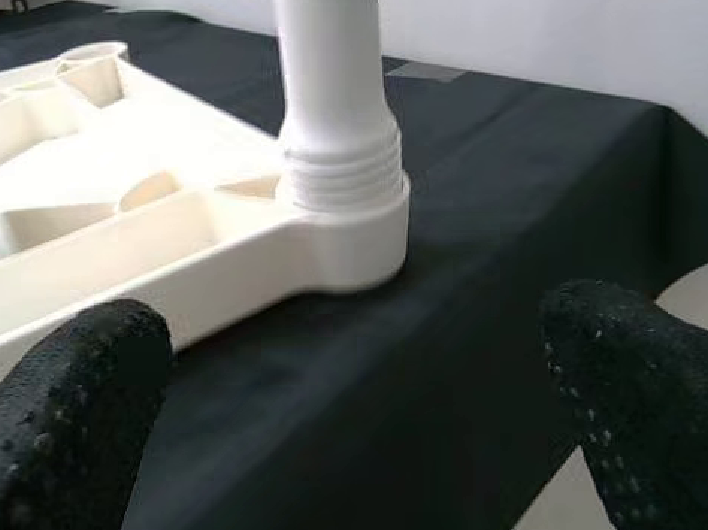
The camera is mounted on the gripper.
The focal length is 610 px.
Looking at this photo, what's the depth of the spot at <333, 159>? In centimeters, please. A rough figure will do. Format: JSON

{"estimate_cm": 23}

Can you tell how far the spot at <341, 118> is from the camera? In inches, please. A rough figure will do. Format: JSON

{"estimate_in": 9}

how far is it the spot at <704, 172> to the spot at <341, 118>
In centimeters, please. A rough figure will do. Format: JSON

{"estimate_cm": 29}

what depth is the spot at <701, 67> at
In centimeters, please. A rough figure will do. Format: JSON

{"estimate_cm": 38}

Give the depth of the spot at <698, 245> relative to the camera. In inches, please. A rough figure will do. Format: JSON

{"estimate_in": 16}

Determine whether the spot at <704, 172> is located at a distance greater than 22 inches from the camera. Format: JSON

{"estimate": false}

